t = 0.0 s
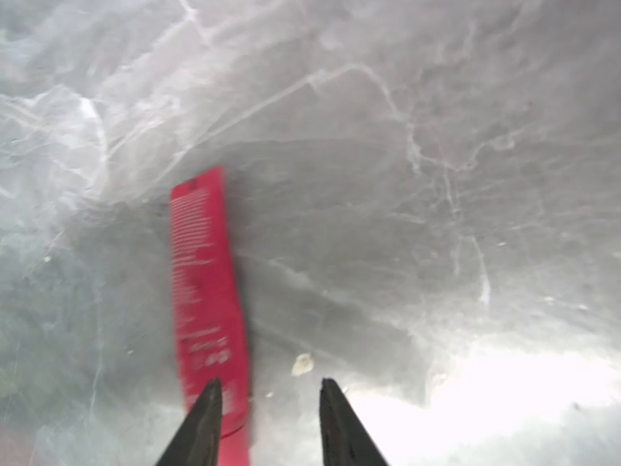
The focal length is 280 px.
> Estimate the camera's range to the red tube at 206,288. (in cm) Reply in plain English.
It's 13.6 centimetres away.
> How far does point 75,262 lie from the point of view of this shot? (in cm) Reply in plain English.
Close to 18.4 centimetres.
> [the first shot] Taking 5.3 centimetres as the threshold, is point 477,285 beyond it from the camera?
Yes
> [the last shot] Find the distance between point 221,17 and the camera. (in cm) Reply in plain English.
I'd say 16.0 centimetres.
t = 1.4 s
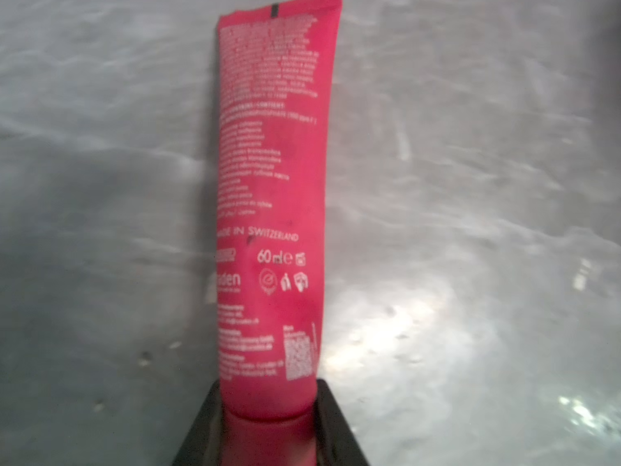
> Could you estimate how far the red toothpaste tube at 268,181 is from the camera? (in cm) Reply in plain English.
I'd say 8.4 centimetres.
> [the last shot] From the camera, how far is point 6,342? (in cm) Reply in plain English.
Roughly 8.3 centimetres from the viewpoint.
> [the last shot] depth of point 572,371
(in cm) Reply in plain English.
Roughly 12.5 centimetres.
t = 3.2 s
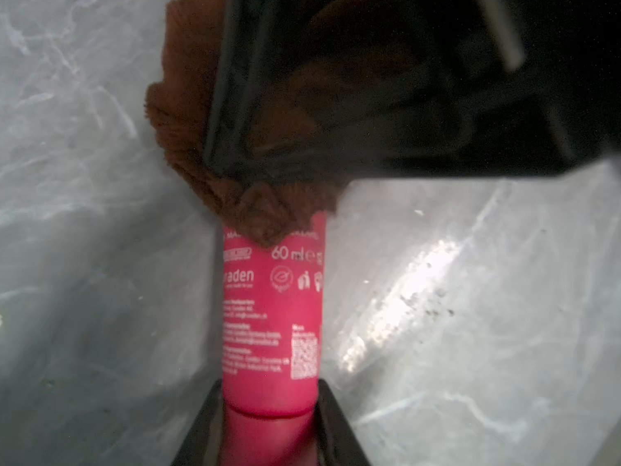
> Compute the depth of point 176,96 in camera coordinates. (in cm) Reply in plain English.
Maybe 8.3 centimetres.
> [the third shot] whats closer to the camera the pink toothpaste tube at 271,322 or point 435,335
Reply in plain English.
Closer: the pink toothpaste tube at 271,322
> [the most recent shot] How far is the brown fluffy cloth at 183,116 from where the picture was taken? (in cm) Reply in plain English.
The brown fluffy cloth at 183,116 sits about 8.5 centimetres away.
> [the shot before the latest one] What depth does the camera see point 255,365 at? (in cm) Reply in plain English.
Somewhere near 7.7 centimetres.
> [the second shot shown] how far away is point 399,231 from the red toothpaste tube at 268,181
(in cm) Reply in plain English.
That's roughly 5.8 centimetres.
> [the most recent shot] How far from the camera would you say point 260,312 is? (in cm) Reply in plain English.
That's 8.3 centimetres.
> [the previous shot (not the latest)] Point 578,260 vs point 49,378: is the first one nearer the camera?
No
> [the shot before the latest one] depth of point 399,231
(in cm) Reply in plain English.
Maybe 11.4 centimetres.
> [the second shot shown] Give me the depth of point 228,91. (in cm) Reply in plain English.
Close to 9.0 centimetres.
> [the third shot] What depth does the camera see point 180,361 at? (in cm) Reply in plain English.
That's 9.5 centimetres.
